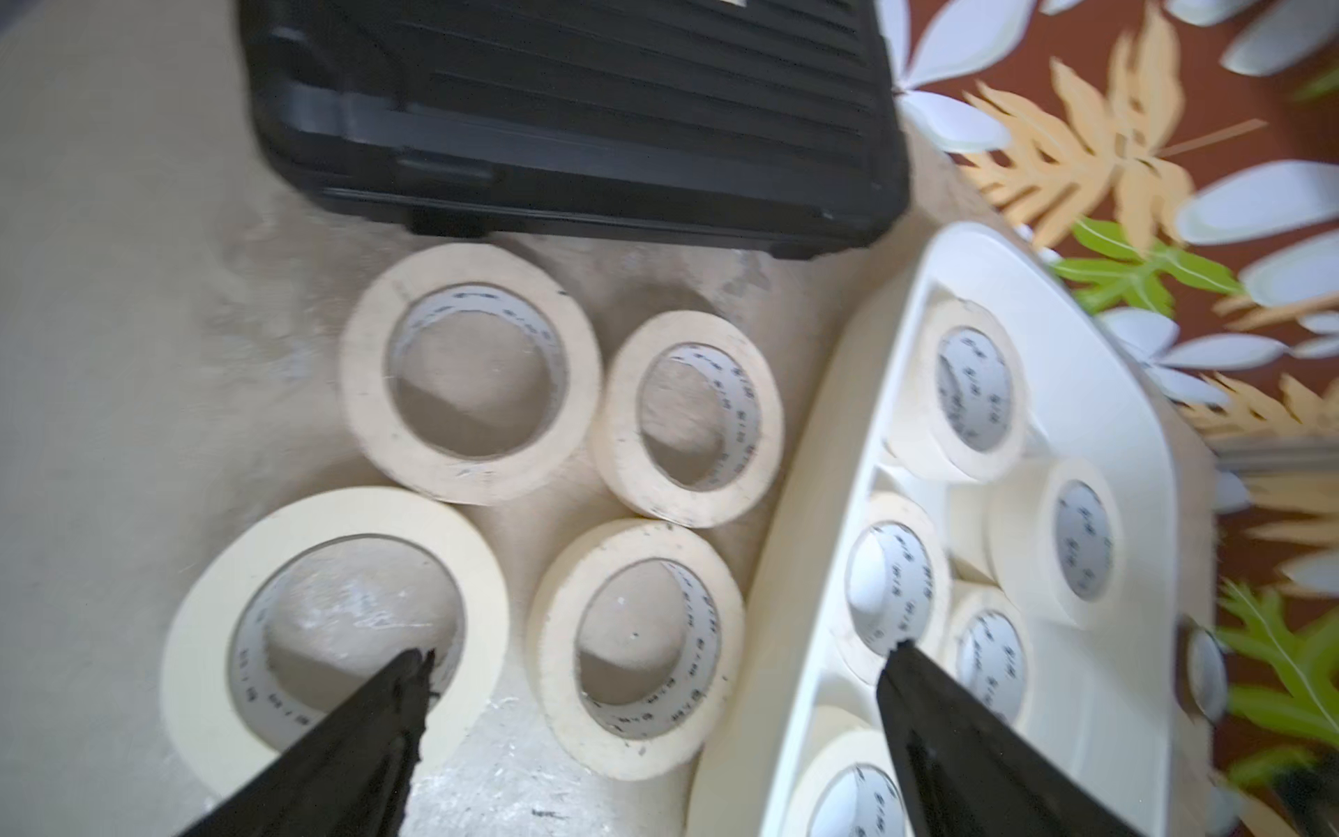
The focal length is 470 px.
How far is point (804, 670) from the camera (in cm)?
20.8
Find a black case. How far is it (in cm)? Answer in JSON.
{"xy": [657, 120], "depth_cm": 23.5}
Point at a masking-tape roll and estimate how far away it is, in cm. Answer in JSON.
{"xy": [634, 739], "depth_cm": 22.8}
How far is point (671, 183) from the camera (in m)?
0.240
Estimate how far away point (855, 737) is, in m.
0.279
